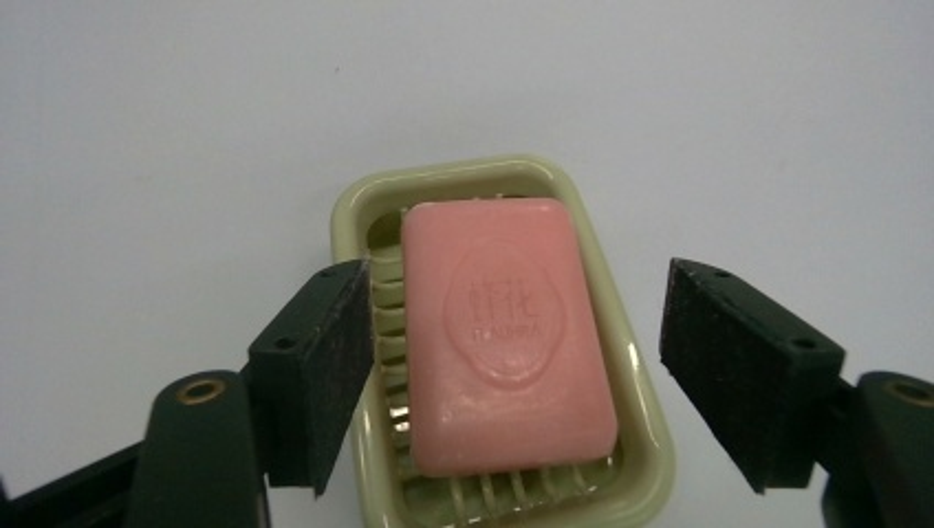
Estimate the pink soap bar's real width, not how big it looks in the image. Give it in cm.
roughly 4.9 centimeters

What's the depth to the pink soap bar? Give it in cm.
roughly 11.7 centimeters

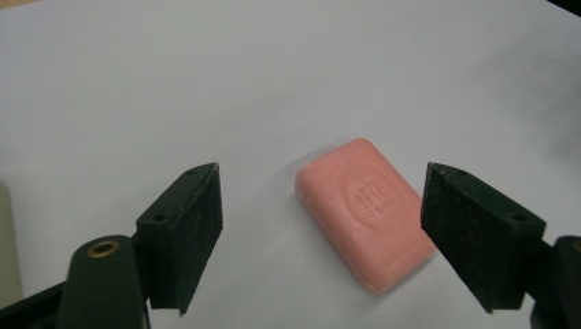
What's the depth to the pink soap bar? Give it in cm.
roughly 16.0 centimeters

